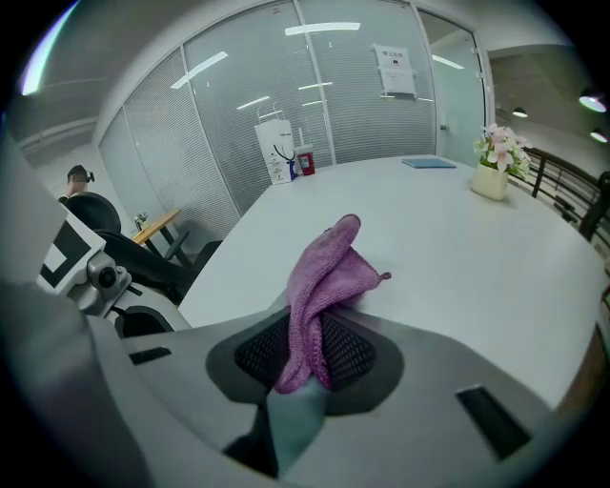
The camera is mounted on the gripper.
true distance the purple cloth located at (330,277) to point (234,197) (metres): 1.648
the purple cloth located at (330,277) depth (from camera) (metres): 0.104
point (240,293) depth value (metres): 0.179
point (286,360) distance from viewpoint (metres): 0.087
closest between point (408,135) and point (335,283): point (335,283)
